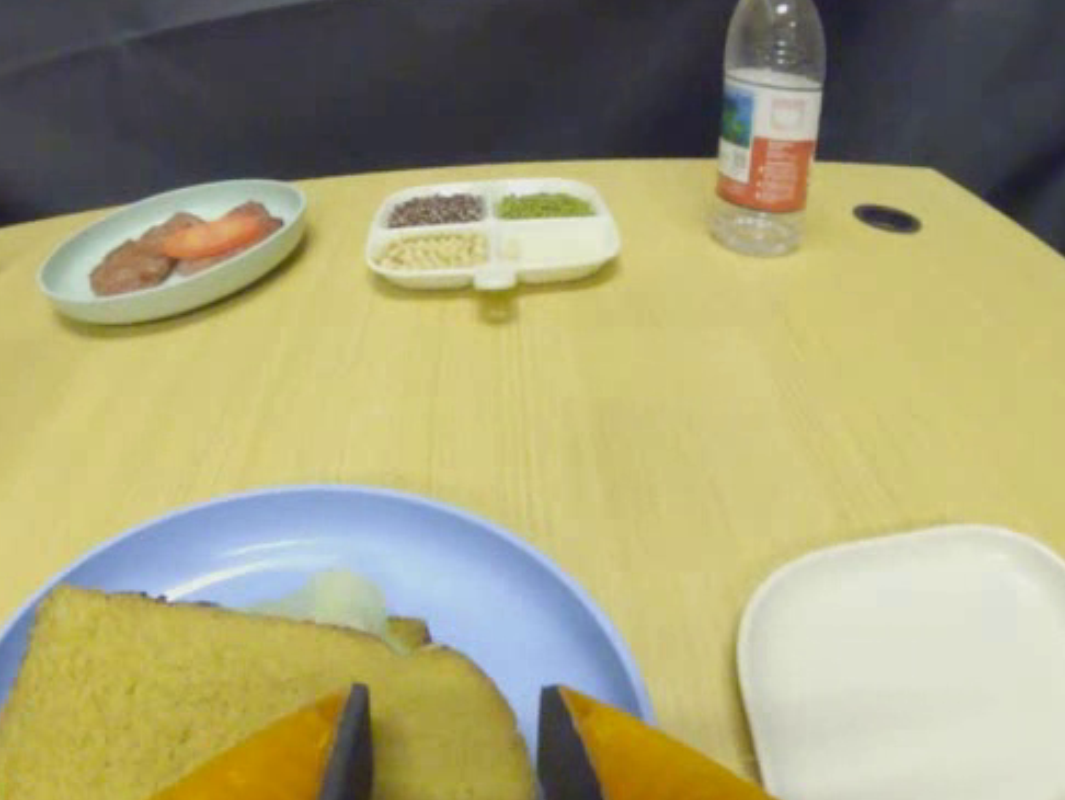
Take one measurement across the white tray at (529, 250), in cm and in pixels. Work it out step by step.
Physical size ≈ 16.5 cm
Edges: (366, 245), (617, 225)
Size in pixels = sqrt((617 - 366)^2 + (245 - 225)^2) = 252 px
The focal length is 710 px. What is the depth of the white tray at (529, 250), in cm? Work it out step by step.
Depth = focal length * physical size / size in pixels = 710 * 16.5 / 252 = 46.5 cm
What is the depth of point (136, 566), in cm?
22.2
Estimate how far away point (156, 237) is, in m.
0.49
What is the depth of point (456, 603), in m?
0.21
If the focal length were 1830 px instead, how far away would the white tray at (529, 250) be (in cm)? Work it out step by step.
Depth = focal length * physical size / size in pixels = 1830 * 16.5 / 252 = 119.8 cm
